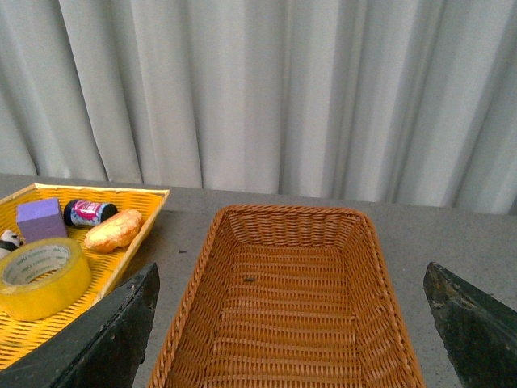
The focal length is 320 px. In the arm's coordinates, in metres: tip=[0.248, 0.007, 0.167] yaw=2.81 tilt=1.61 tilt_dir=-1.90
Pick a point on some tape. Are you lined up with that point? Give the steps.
Tape: pixel (26, 301)
Going straight down, the gripper lands: below the image
Error right in the image ≈ -0.302 m
Error up in the image ≈ 0.209 m
Image right, in the arm's axes = (cos(yaw), sin(yaw)) = (cos(2.81), sin(2.81)) = (-0.946, 0.326)
Image up, in the arm's axes = (-sin(yaw), cos(yaw)) = (-0.326, -0.946)
Move = error right * image right + error up * image up = -0.302 * (-0.946, 0.326) + 0.209 * (-0.326, -0.946) = (0.218, -0.296) m
New position = tip + move = (0.248, 0.007) + (0.218, -0.296) = (0.466, -0.289) m
Length of the move = sqrt(0.218^2 + (-0.296)^2) = 0.368 m
Lined up (within 0.02 m)? 0.368 >= 0.02, so no
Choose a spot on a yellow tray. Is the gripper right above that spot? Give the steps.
Yellow tray: pixel (20, 337)
Going straight down, the gripper lands: below the image
Error right in the image ≈ -0.307 m
Error up in the image ≈ 0.186 m
Image right, in the arm's axes = (cos(yaw), sin(yaw)) = (cos(2.81), sin(2.81)) = (-0.946, 0.326)
Image up, in the arm's axes = (-sin(yaw), cos(yaw)) = (-0.326, -0.946)
Move = error right * image right + error up * image up = -0.307 * (-0.946, 0.326) + 0.186 * (-0.326, -0.946) = (0.230, -0.276) m
New position = tip + move = (0.248, 0.007) + (0.230, -0.276) = (0.478, -0.269) m
Length of the move = sqrt(0.230^2 + (-0.276)^2) = 0.359 m
Lined up (within 0.02 m)? 0.359 >= 0.02, so no
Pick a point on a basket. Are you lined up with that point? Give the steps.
Basket: pixel (287, 305)
Going straight down, the gripper lands: below the image
Error right in the image ≈ 0.021 m
Error up in the image ≈ 0.229 m
Image right, in the arm's axes = (cos(yaw), sin(yaw)) = (cos(2.81), sin(2.81)) = (-0.946, 0.326)
Image up, in the arm's axes = (-sin(yaw), cos(yaw)) = (-0.326, -0.946)
Move = error right * image right + error up * image up = 0.021 * (-0.946, 0.326) + 0.229 * (-0.326, -0.946) = (-0.095, -0.210) m
New position = tip + move = (0.248, 0.007) + (-0.095, -0.210) = (0.153, -0.203) m
Length of the move = sqrt((-0.095)^2 + (-0.210)^2) = 0.230 m
Lined up (within 0.02 m)? 0.230 >= 0.02, so no
